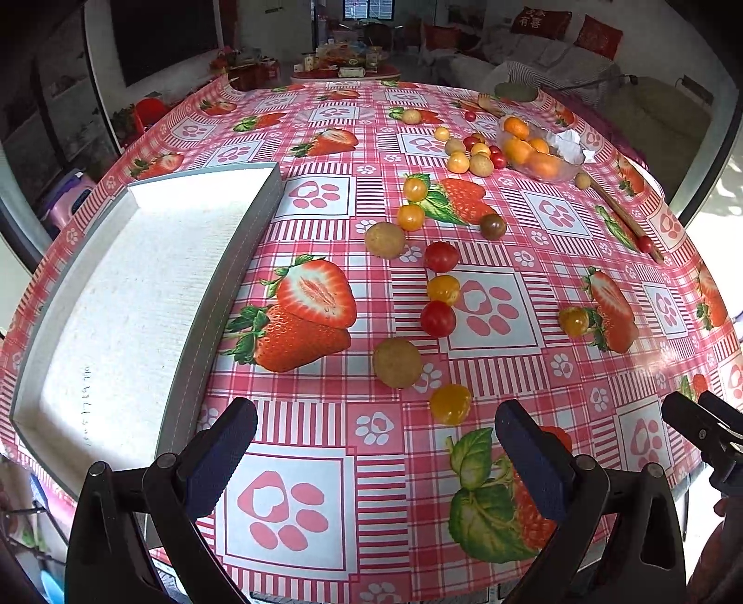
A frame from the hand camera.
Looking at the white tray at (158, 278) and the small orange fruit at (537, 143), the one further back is the small orange fruit.
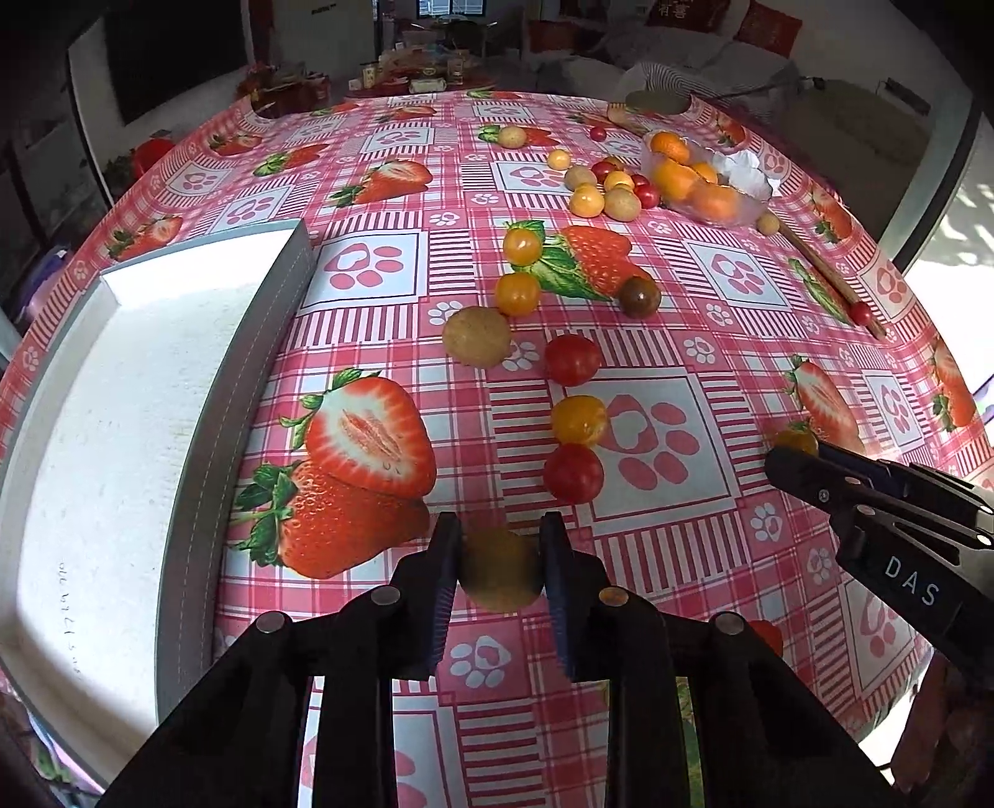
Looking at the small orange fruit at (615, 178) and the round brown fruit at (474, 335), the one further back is the small orange fruit.
